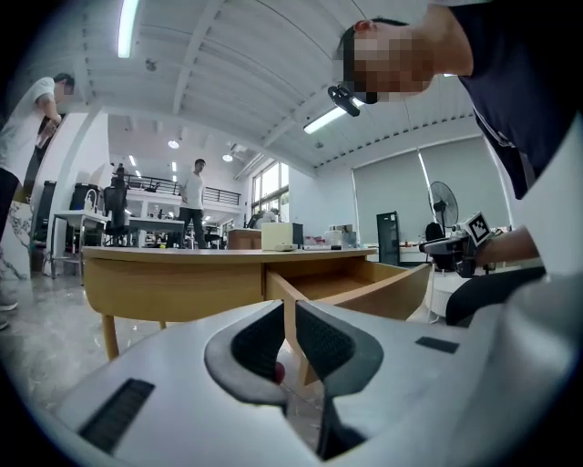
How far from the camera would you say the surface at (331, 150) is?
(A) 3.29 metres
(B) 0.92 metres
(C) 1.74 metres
(A)
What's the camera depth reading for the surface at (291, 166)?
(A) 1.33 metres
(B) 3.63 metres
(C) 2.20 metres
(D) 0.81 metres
(B)
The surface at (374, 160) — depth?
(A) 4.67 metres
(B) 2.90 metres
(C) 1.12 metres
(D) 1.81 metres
(B)
